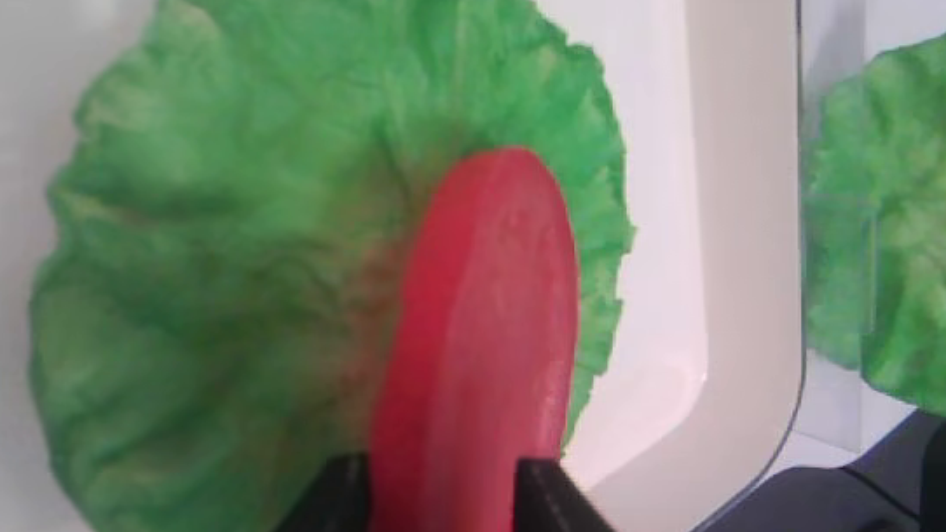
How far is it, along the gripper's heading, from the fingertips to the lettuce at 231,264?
0.018 m.
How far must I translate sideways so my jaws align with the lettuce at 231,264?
0.032 m left.
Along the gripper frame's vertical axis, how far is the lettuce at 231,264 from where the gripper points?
0.028 m up.
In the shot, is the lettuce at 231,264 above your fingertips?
Yes.
